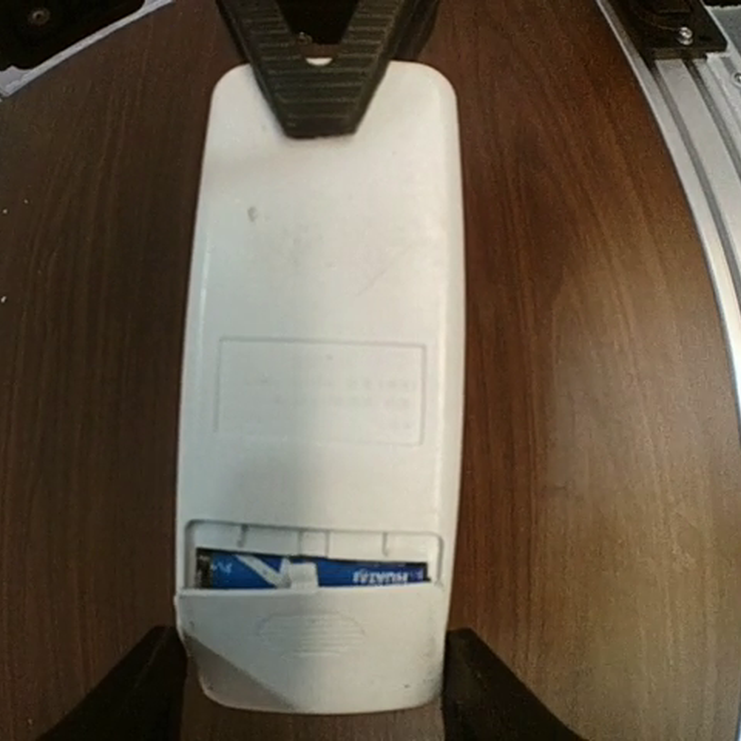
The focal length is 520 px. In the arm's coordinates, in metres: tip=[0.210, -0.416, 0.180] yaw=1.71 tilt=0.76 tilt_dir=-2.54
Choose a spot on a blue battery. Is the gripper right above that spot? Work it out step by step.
Blue battery: pixel (223, 570)
Where the gripper would land: (311, 656)
Error right in the image ≈ -0.013 m
Error up in the image ≈ 0.018 m
Image right, in the arm's axes = (cos(yaw), sin(yaw)) = (cos(1.71), sin(1.71)) = (-0.139, 0.990)
Image up, in the arm's axes = (-sin(yaw), cos(yaw)) = (-0.990, -0.139)
Move = error right * image right + error up * image up = -0.013 * (-0.139, 0.990) + 0.018 * (-0.990, -0.139) = (-0.016, -0.015) m
Goal = tip + move = (0.210, -0.416) + (-0.016, -0.015) = (0.194, -0.431) m
Length of the move = sqrt((-0.016)^2 + (-0.015)^2) = 0.022 m
Lined up (within 0.02 m)? 0.022 >= 0.02, so no
